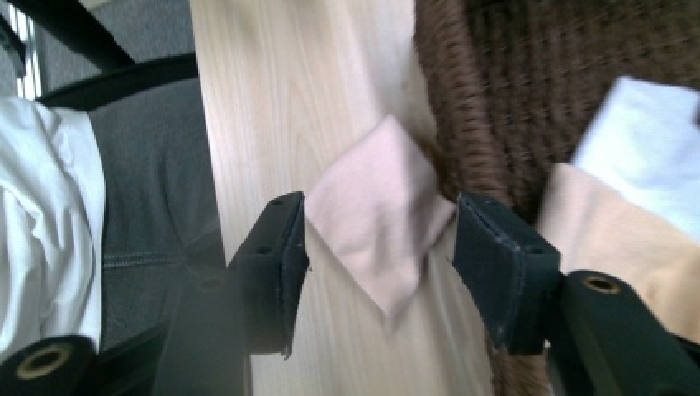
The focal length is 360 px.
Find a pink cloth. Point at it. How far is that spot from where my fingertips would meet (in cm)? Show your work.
Where the fingertips would meet: pixel (377, 218), depth ≈ 11.2 cm
Pink cloth: pixel (380, 223), depth ≈ 21.8 cm
Ahead = object depth − fingertip depth = 21.8 − 11.2 = 10.6 cm
Right of the fingertips ≈ 1.0 cm
Down from the fingertips ≈ 0.9 cm
Total distance = √(ahead² + right² + down²) = √(10.6² + 1.0² + 0.9²) = 10.7 cm
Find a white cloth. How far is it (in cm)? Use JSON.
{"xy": [652, 141], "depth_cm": 20.5}
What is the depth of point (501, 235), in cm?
8.0
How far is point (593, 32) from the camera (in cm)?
22.9
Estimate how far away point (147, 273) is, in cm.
35.0
